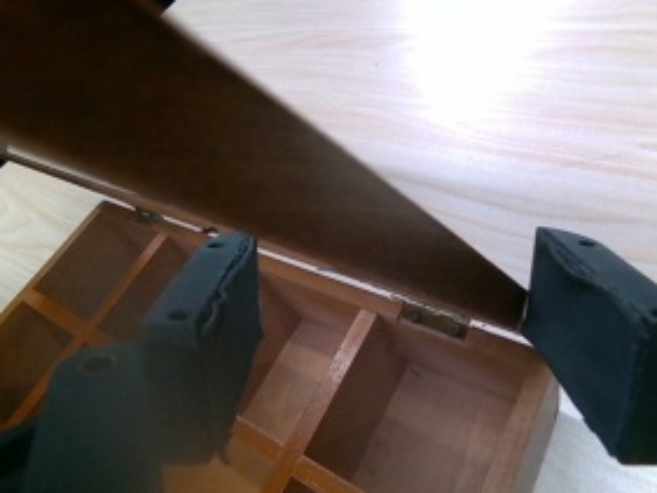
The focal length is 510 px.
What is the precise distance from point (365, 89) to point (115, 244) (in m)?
0.19

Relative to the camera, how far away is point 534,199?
254mm

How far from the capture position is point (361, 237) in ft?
0.22

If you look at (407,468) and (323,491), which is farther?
(407,468)

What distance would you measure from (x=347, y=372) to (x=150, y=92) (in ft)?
0.49

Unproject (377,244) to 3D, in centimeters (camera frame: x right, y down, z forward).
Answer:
(0.7, 0.0, 6.8)

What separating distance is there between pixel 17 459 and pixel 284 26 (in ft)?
1.49

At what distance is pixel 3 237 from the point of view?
0.42 metres

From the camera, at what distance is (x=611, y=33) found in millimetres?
301

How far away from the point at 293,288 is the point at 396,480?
0.09m

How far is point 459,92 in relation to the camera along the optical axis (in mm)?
321

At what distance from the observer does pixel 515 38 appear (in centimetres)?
33.0

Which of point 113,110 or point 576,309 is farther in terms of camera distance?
point 576,309

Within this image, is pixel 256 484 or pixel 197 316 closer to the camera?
pixel 197 316

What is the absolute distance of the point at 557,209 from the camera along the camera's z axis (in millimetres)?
246

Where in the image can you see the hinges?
[438,318]

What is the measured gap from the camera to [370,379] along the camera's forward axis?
0.20 meters

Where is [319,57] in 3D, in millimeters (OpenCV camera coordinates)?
(-7, -153, 406)
